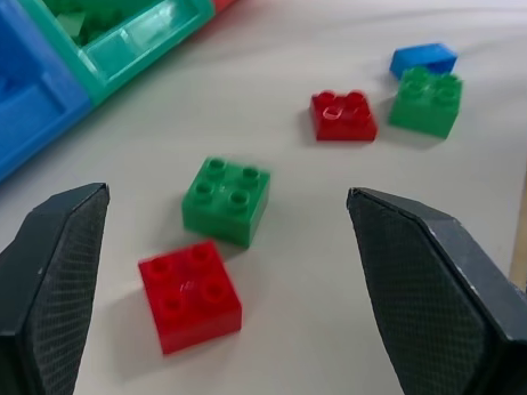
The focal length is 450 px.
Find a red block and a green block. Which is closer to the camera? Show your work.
Red block: at (195, 307), depth ≈ 16.3 cm
Green block: at (427, 105), depth ≈ 23.7 cm
Comparison: 16.3 < 23.7
Answer: red block
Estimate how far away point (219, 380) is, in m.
0.16
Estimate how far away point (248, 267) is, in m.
0.19
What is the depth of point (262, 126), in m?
0.26
